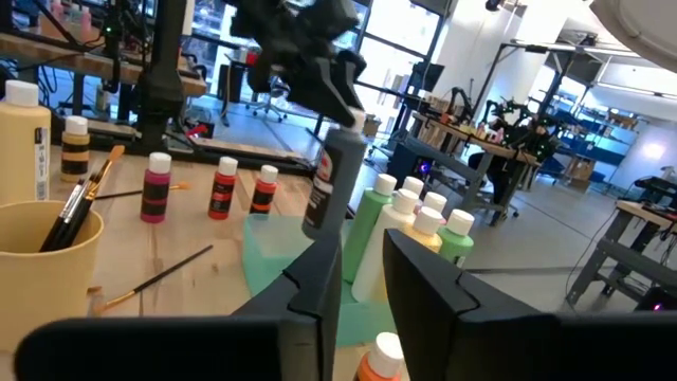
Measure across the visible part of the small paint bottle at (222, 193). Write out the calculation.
True size: about 10.4 cm
Edge pixels: (217, 220), (229, 157)
Apparent size = sqrt((229 - 217)^2 + (220 - 157)^2) = 64 px
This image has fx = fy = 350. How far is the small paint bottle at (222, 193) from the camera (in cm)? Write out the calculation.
Distance = focal length * true size / apparent size = 350 * 10.4 / 64 = 56.9 cm
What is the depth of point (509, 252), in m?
3.089
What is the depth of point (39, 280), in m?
0.253
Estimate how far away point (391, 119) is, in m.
5.130
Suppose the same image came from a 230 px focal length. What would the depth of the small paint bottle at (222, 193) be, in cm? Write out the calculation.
Distance = focal length * true size / apparent size = 230 * 10.4 / 64 = 37.4 cm
